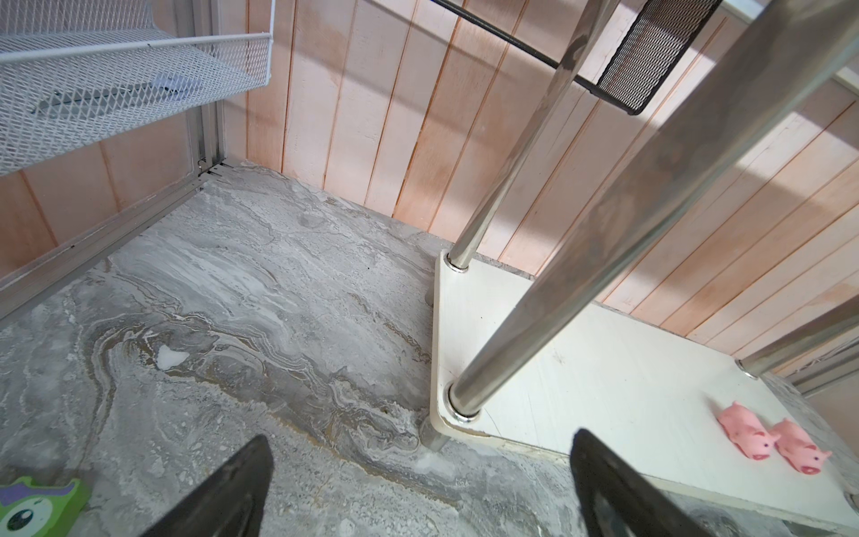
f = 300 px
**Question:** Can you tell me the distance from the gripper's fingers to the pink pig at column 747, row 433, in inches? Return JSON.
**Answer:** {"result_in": 15.4}

